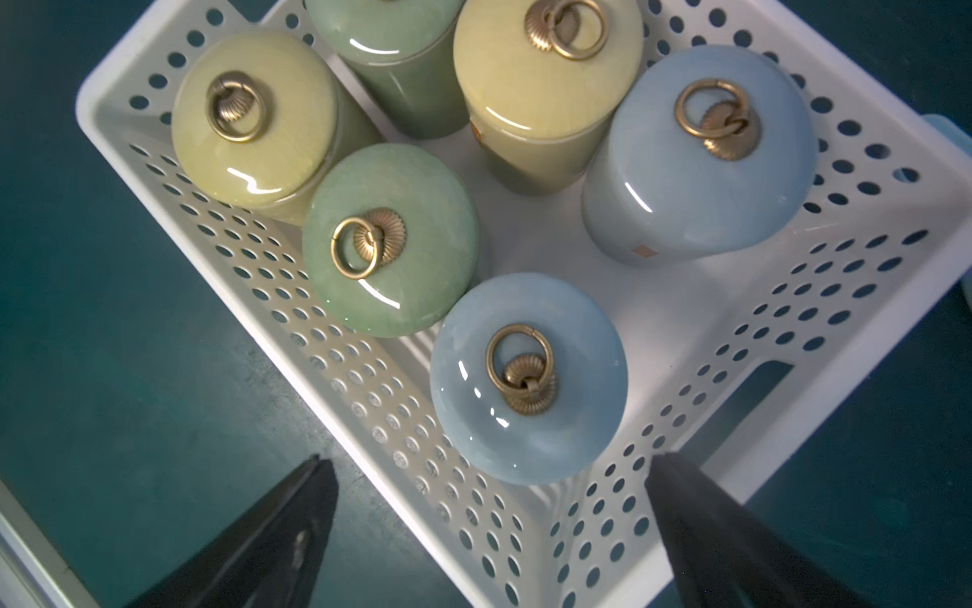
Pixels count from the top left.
Of the white perforated basket and the pale-blue tea canister at (528,353), the lower depth value goes to the pale-blue tea canister.
Straight-line distance, the pale-blue tea canister at (528,353) to the green canister at (390,39): 144 millimeters.
The camera is separated from the green canister at (390,39) by 155 millimeters.
The real width of the pale-blue tea canister at (528,353) is roughly 79 millimeters.
